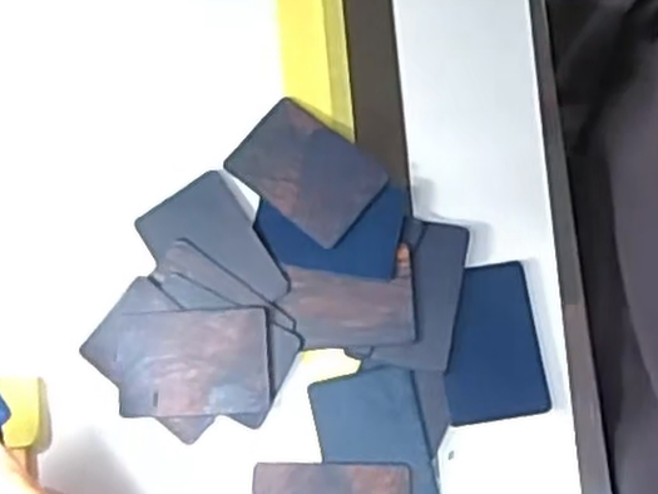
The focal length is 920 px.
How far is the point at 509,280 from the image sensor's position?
1.034 feet

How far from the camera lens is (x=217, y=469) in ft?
0.999

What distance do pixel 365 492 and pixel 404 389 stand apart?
36mm

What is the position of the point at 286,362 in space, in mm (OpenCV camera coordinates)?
(-14, 39, 308)

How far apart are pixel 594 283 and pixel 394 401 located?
92 mm

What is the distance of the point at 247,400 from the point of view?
30.4 centimetres

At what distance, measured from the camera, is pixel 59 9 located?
343 mm

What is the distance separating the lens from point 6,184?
33.1cm

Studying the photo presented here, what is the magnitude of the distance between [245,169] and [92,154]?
0.186ft

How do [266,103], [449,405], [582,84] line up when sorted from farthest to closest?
[582,84] → [266,103] → [449,405]

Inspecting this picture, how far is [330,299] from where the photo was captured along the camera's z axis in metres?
0.311

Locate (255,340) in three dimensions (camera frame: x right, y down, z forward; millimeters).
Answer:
(-25, 31, 307)

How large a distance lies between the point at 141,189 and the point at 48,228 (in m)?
0.036

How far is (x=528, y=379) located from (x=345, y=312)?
65 millimetres

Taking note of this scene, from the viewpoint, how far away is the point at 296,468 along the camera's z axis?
302mm

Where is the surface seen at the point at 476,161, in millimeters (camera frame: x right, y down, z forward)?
(53, -31, 328)

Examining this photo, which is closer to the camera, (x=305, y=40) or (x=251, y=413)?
(x=251, y=413)

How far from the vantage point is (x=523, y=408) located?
0.994ft

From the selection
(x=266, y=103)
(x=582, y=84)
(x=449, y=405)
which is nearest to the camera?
(x=449, y=405)

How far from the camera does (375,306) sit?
12.12 inches

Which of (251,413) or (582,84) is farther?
(582,84)

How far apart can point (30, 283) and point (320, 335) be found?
0.341 ft
